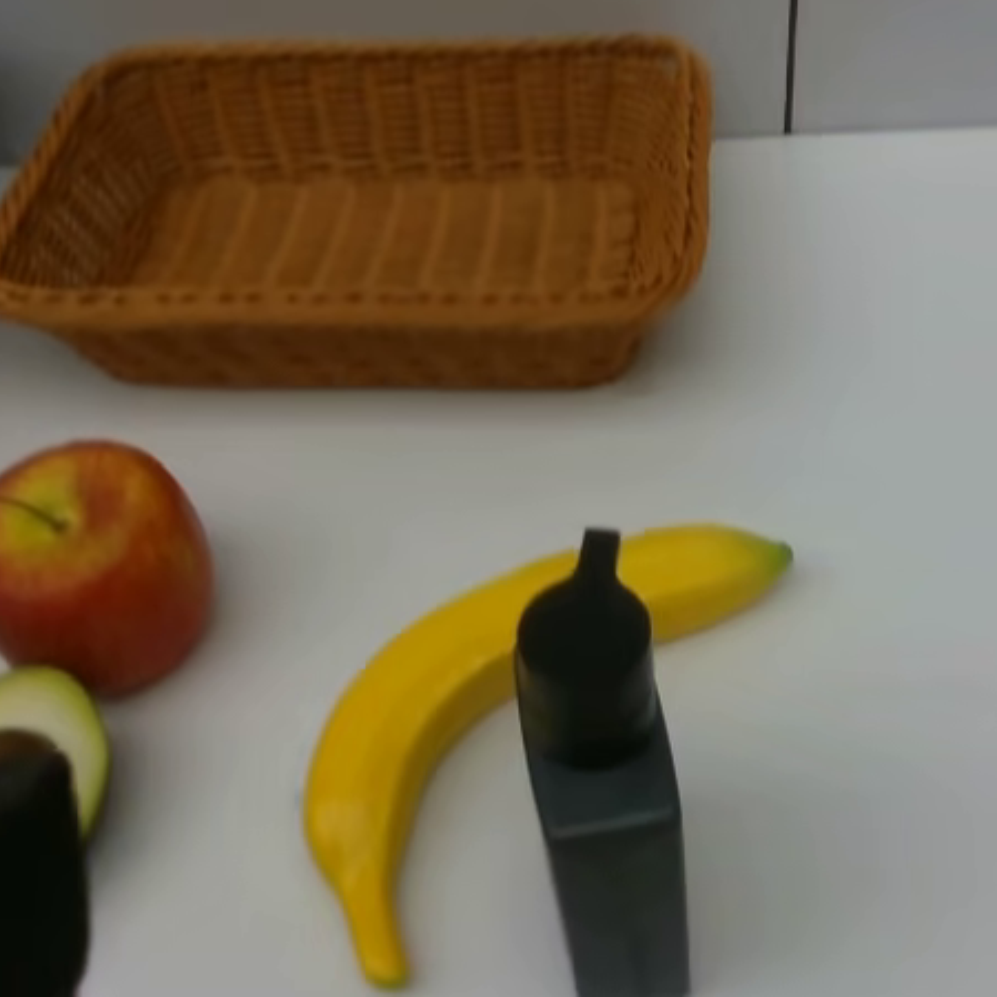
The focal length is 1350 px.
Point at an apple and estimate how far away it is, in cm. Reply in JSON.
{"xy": [83, 570], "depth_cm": 43.4}
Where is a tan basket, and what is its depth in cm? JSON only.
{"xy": [260, 216], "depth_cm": 66.3}
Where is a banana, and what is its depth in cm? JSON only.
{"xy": [444, 674], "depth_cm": 43.7}
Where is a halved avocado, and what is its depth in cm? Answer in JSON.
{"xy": [25, 710], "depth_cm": 42.7}
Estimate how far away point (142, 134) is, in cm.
66.0
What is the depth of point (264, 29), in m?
0.666
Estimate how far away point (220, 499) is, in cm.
53.8
